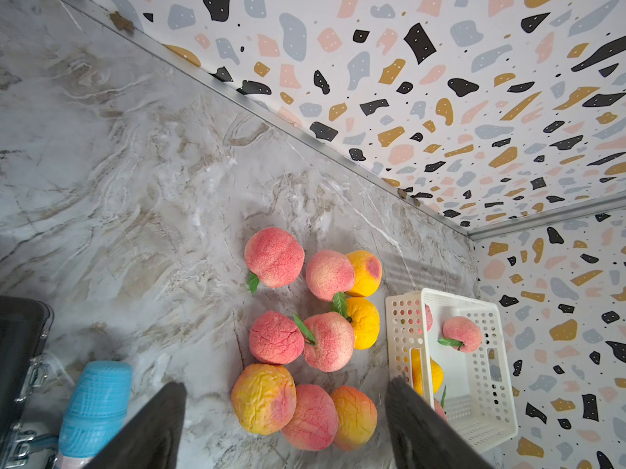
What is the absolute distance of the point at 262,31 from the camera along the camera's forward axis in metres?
0.348

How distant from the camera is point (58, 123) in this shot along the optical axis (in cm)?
24.5

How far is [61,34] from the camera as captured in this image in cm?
26.5

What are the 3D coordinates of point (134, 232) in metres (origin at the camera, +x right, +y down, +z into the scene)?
(-0.196, -0.002, 0.268)

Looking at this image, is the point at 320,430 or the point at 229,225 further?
the point at 229,225

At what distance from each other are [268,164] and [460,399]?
0.648 meters

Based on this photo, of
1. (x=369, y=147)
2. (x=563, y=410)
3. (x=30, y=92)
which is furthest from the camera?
(x=563, y=410)

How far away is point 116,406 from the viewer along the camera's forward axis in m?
0.196

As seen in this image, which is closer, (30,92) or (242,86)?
(30,92)

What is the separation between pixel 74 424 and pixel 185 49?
42.5 centimetres

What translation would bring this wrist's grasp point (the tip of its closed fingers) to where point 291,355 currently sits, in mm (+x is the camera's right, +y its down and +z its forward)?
(-16, 78, 209)

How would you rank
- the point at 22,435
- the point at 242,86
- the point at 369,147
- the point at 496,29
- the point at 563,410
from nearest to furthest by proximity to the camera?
the point at 22,435 < the point at 496,29 < the point at 242,86 < the point at 369,147 < the point at 563,410

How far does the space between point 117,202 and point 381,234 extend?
18.37 inches

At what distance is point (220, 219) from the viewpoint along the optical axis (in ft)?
1.111

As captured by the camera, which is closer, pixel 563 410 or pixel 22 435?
pixel 22 435

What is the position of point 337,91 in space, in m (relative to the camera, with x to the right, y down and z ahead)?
(0.037, -0.214, 0.437)

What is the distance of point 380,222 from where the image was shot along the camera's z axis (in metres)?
0.577

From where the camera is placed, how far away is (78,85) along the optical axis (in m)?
0.264

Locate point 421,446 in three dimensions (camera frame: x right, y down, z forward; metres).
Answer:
(0.028, 0.053, 0.071)

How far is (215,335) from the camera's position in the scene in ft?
0.988

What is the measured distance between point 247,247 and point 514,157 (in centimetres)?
57.5

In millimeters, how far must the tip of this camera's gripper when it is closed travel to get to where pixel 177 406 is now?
37

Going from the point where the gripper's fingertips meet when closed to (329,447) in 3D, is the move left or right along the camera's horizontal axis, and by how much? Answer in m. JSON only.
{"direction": "right", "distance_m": 0.032}

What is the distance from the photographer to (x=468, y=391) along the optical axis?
66.0cm

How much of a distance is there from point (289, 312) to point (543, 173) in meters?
0.630

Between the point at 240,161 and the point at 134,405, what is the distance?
0.302 meters

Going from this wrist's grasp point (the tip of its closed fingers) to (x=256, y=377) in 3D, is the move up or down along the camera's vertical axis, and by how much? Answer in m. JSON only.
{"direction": "down", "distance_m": 0.091}
